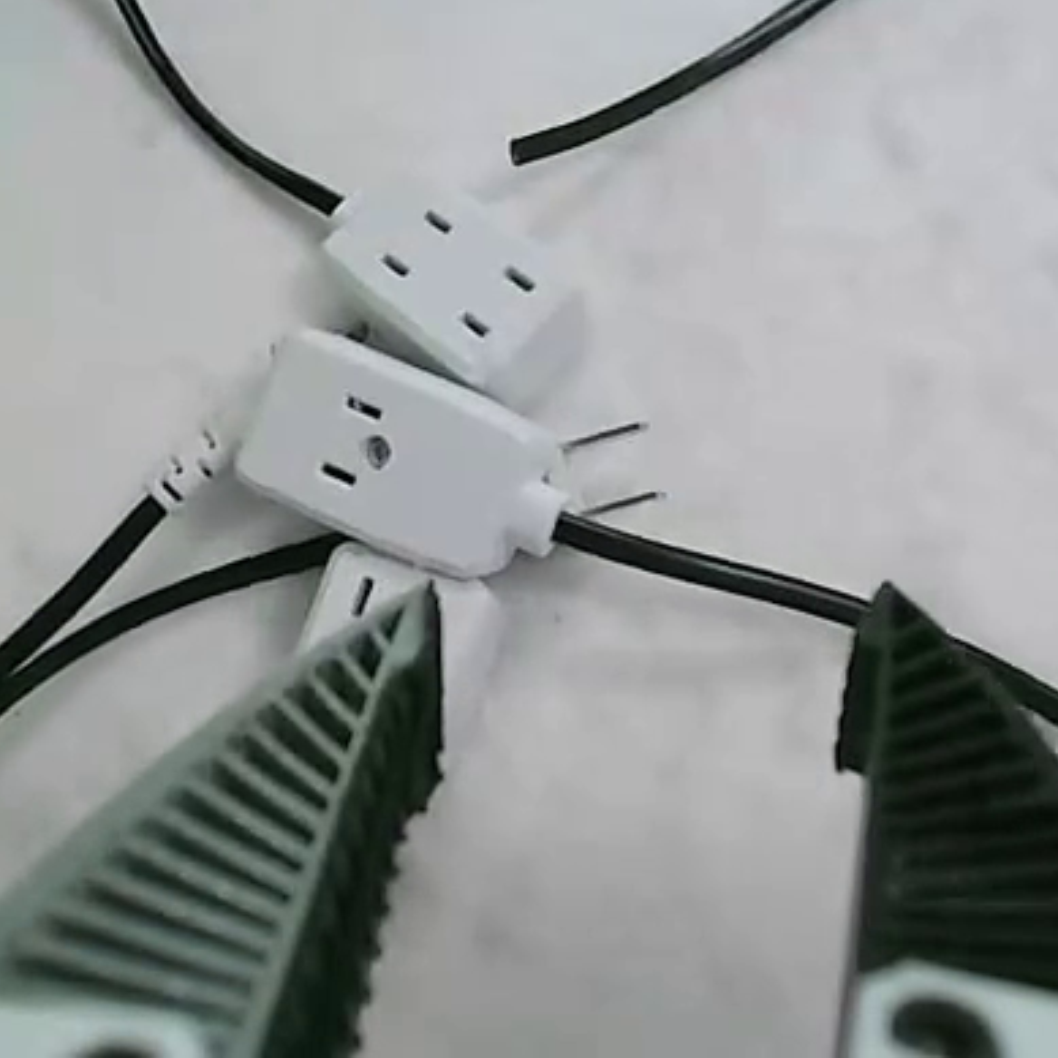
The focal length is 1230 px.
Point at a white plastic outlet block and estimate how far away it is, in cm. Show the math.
Pixel: (461, 295)
Endpoints: (342, 210), (563, 368)
Size in the image = √((563 − 342)² + (368 − 210)²) = 272 px
Real size ≈ 5.2 cm
Distance = focal length × real size / size in the image = 1230 × 5.2 / 272 = 23.5 cm
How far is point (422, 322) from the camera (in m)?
0.223
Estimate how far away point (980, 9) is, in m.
0.257
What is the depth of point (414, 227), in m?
0.232
